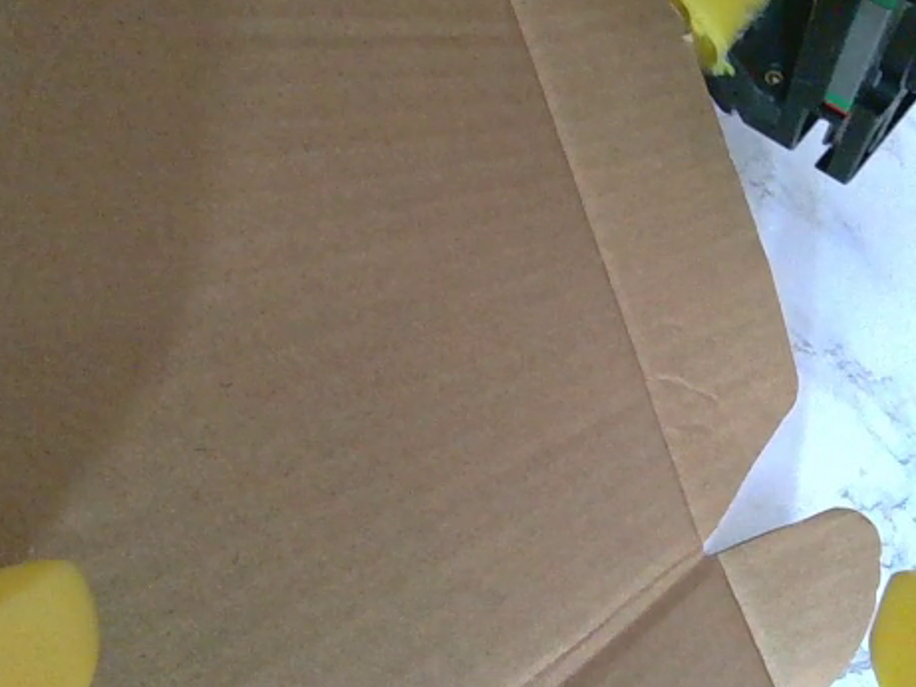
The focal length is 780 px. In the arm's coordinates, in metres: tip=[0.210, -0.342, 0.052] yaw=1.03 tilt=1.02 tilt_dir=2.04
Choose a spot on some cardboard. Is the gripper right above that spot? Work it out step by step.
Cardboard: pixel (308, 288)
Spot straight below the gripper: (316, 603)
Gap right in the picture ~ -0.006 m
Gap up in the picture ~ 0.052 m
Picture right, in the arm's axes = (cos(yaw), sin(yaw)) = (cos(1.03), sin(1.03)) = (0.515, 0.857)
Picture up, in the arm's axes = (-sin(yaw), cos(yaw)) = (-0.857, 0.515)
Move = gap right * picture right + gap up * picture up = -0.006 * (0.515, 0.857) + 0.052 * (-0.857, 0.515) = (-0.048, 0.022) m
Target = tip + move = (0.210, -0.342) + (-0.048, 0.022) = (0.162, -0.320) m
Length of the move = sqrt((-0.048)**2 + 0.022**2) = 0.053 m
Lined up (within 0.02 m)? 0.053 >= 0.02, so no
